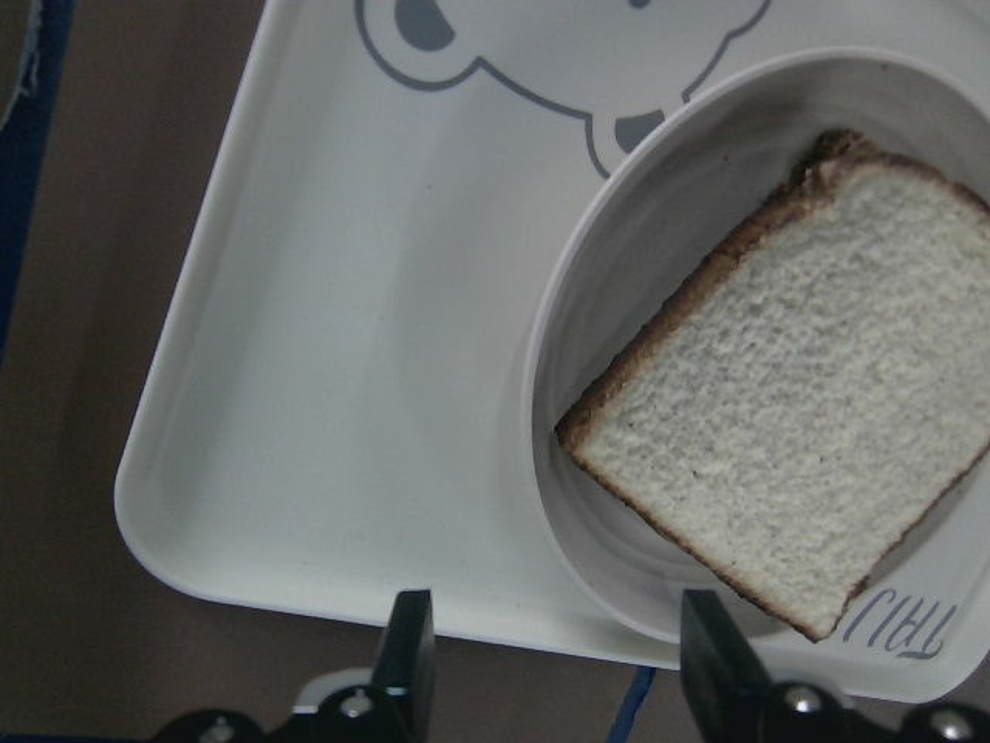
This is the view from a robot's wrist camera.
Prompt: Is the bread near (795, 409) leftward or rightward of the gripper?
Response: right

Prompt: Tell me whether the bread near (795, 409) is above or below the gripper axis in the wrist view, and how far. Use centimeters.
Response: 4.2 up

Prompt: how far forward along the approach axis is the bread near (795, 409) relative to the finger tips
Use centimeters.
Response: 5.0

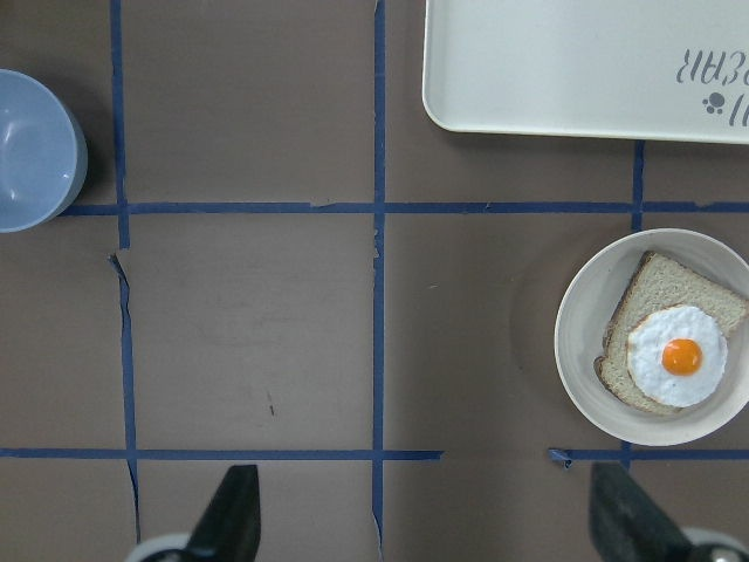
Prompt: Is the bread near (661, 283) leftward or rightward of the gripper?
Response: right

Prompt: Tell me whether the bread near (661, 283) is above or below the gripper axis in the wrist view, and how far. Use centimeters.
Response: 2.1 up

Prompt: how far forward along the approach axis is the bread near (661, 283) relative to the finger tips
Use centimeters.
Response: 33.5

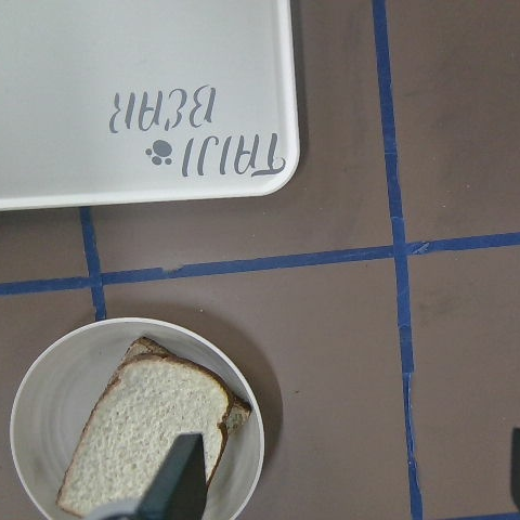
Prompt: Is the bread near (159, 395) leftward or rightward of the gripper?
Response: left

Prompt: how far forward along the approach axis is the bread near (159, 395) relative to the finger tips
Use centimeters.
Response: 22.1

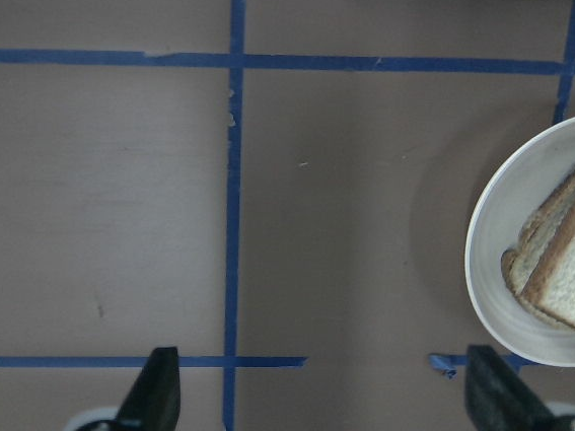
Prompt: Is the bread near (564, 288) leftward or rightward of the gripper?
Response: right

Prompt: how far forward along the approach axis is the bread near (564, 288) relative to the finger tips
Use centimeters.
Response: 17.0

